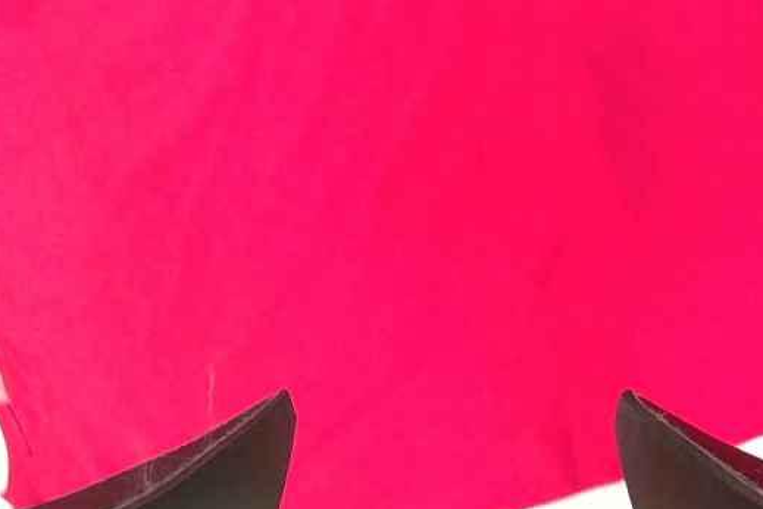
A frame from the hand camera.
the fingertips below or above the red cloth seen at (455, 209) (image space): below
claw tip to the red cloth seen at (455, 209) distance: 178 millimeters
